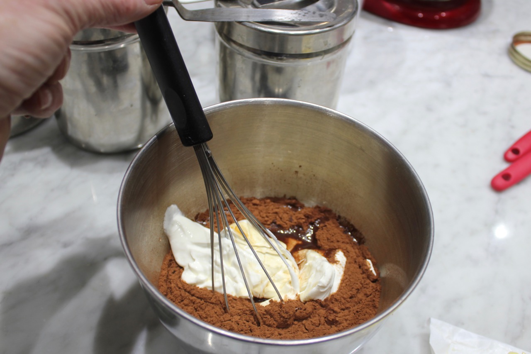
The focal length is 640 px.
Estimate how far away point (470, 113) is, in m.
0.74
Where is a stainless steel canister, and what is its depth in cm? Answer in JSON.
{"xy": [110, 93], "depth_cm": 59.0}
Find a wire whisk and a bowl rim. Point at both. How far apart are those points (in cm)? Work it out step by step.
Wire whisk: pixel (198, 138), depth ≈ 48.1 cm
Bowl rim: pixel (265, 340), depth ≈ 39.9 cm
Gap across the image ≈ 13.9 cm
Depth gap = 48.1 - 39.9 = 8.2 cm
Straight-line distance = √(gap across the image² + depth gap²) = √(13.9² + 8.2²) = 16.1 cm
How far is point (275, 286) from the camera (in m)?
0.52
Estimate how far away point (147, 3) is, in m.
0.45
